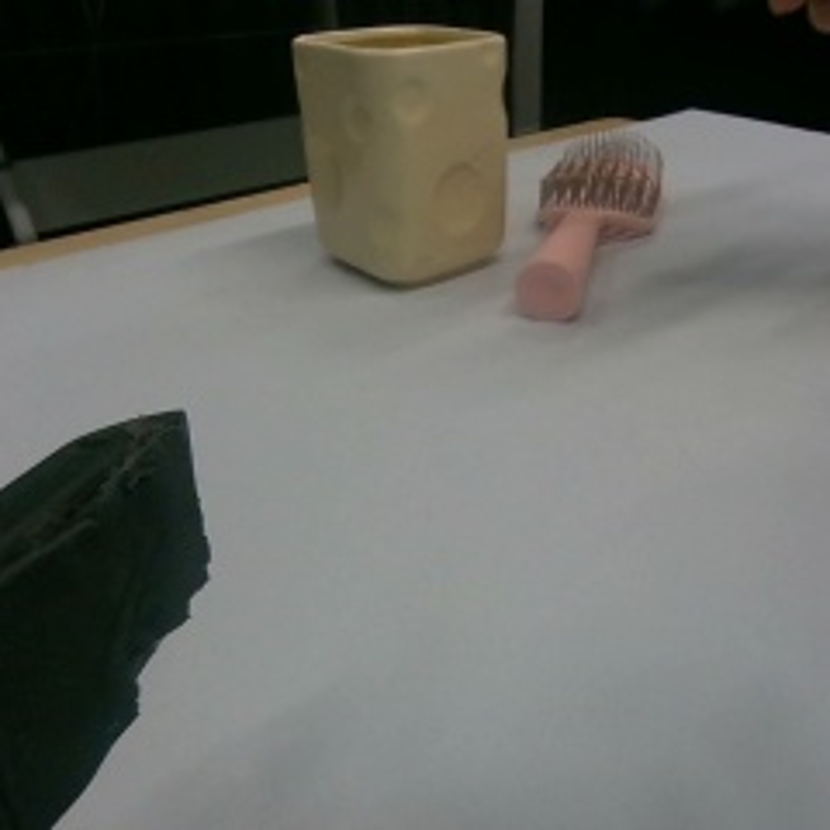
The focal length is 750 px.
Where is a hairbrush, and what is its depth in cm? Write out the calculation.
Position in the image: (603, 181)
Edges: (541, 215), (632, 238)
Apparent span = sqrt((632 - 541)^2 + (238 - 215)^2) = 94 px
Actual span: about 5.4 cm
Depth = focal length * actual span / apparent span = 750 * 5.4 / 94 = 43.1 cm
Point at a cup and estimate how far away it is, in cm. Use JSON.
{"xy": [402, 112], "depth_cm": 32.7}
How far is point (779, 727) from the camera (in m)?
0.171
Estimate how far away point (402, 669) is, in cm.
18.5
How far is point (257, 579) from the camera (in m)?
0.210
